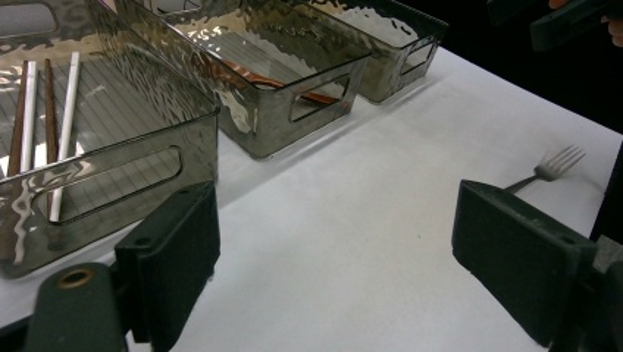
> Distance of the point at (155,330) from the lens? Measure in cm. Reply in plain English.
Close to 6.7 centimeters.
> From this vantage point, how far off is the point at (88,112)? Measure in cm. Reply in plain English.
That's 30.0 centimeters.
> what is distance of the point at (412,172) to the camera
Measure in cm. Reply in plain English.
33.0 centimeters, roughly.
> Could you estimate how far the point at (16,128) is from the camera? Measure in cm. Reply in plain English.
Approximately 26.6 centimeters.
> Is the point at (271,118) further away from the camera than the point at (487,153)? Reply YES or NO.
NO.
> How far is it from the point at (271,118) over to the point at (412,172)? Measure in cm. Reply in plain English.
15.8 centimeters
